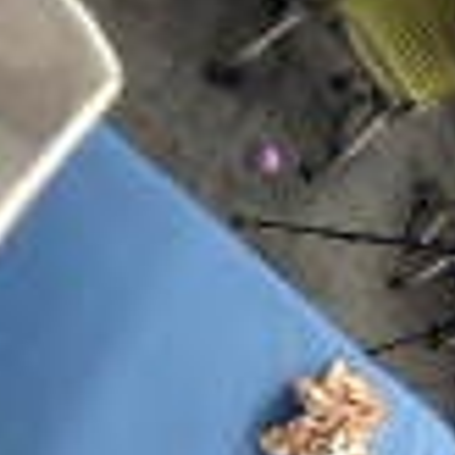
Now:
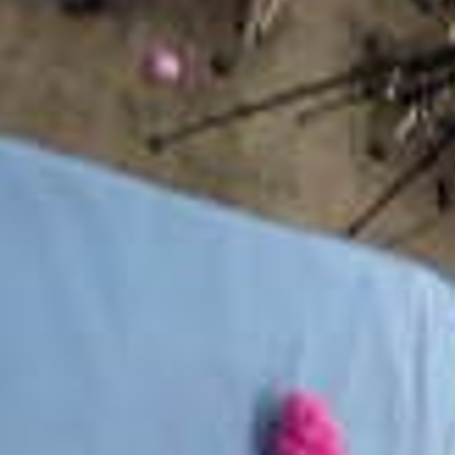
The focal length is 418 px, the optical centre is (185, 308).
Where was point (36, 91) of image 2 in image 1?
[162, 139]
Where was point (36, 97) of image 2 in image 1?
[161, 144]
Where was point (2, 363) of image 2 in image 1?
[211, 445]
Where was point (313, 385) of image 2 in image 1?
out of view
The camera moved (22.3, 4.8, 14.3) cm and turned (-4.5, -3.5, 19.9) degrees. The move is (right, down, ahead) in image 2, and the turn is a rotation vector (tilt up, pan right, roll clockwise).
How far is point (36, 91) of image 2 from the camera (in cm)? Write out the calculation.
Match in image 1: (162, 139)
Lens distortion: too large to triangulate
Estimated depth ≈ 106.5 cm
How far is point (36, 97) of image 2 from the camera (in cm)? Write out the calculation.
Match in image 1: (161, 144)
Lens distortion: too large to triangulate
Estimated depth ≈ 106.3 cm
